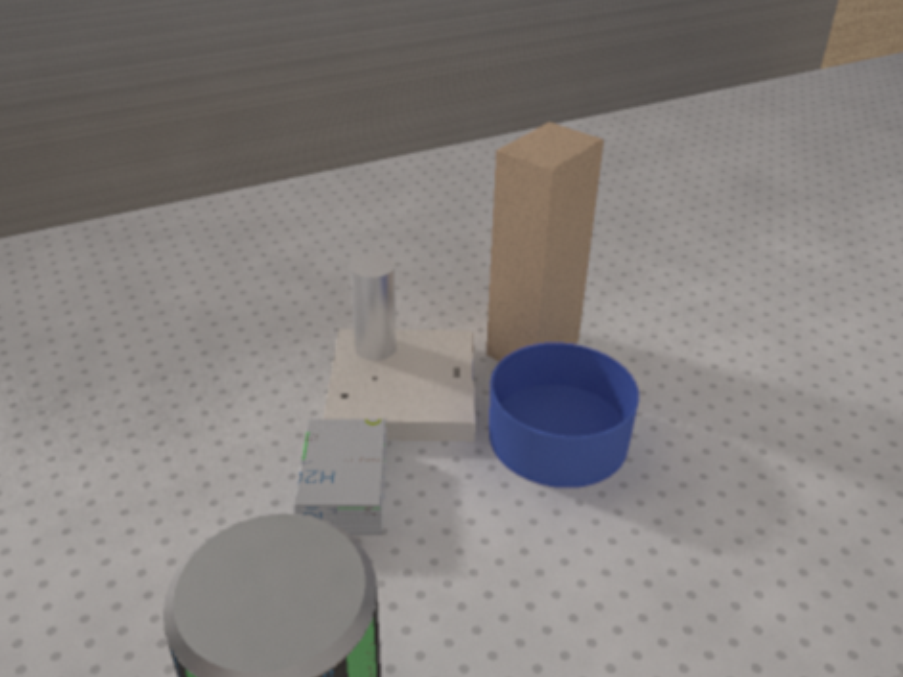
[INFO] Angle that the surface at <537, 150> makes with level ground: 0 degrees
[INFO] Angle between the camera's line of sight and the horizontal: 37 degrees
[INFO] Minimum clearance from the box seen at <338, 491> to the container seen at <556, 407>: 2.4 inches
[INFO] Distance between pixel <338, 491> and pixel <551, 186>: 8.0 inches
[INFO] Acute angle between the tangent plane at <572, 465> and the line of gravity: 2 degrees
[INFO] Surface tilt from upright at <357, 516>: 1 degree
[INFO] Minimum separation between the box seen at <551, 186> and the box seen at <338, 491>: 4.3 inches
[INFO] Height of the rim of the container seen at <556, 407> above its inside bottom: 1.2 inches
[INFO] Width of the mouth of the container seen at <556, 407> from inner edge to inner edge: 3.2 inches
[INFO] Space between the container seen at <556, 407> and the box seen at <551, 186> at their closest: 0.5 inches
